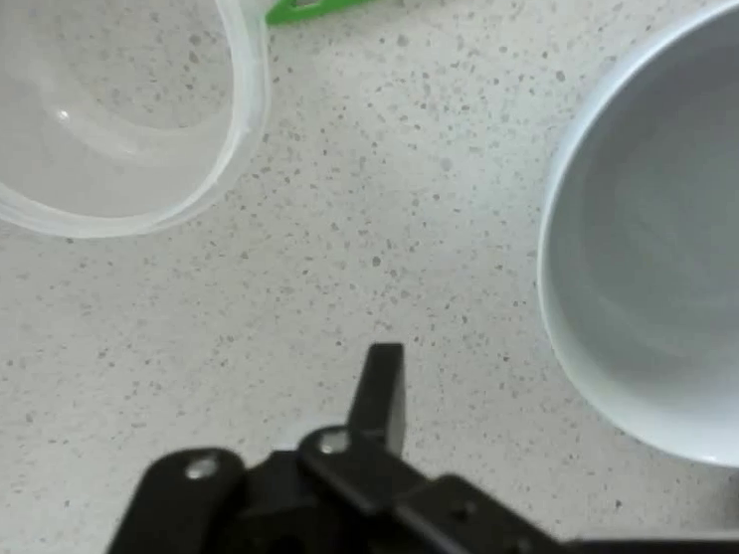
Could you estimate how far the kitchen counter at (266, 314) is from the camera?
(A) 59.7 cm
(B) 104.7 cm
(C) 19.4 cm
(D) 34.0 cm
D
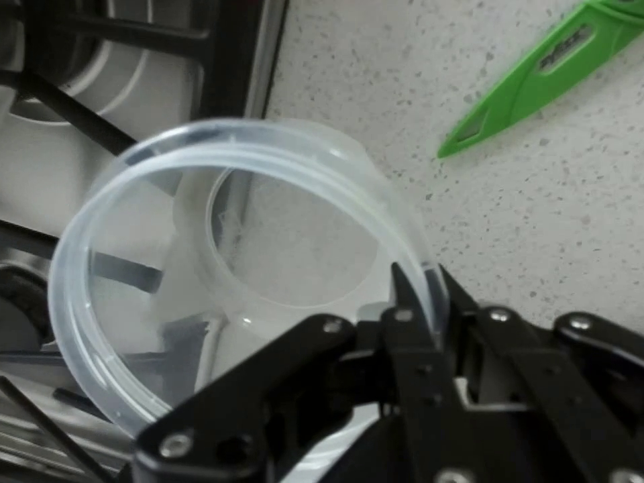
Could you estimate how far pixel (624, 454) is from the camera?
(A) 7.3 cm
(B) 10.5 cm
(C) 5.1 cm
A
